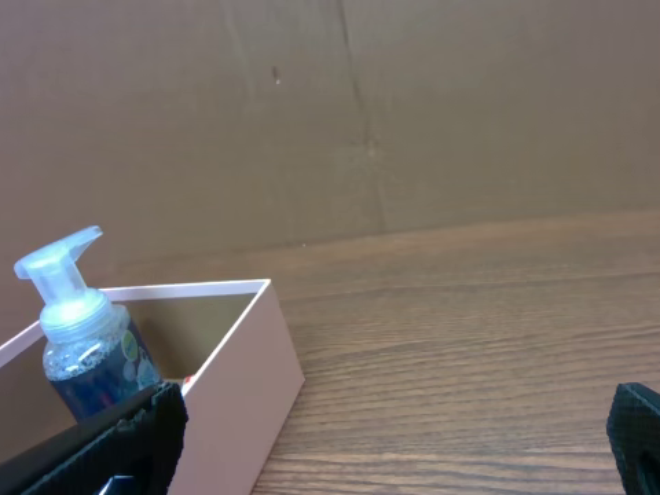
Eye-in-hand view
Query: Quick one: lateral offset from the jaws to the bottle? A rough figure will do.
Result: 20 cm left
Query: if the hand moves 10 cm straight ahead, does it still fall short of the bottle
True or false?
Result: true
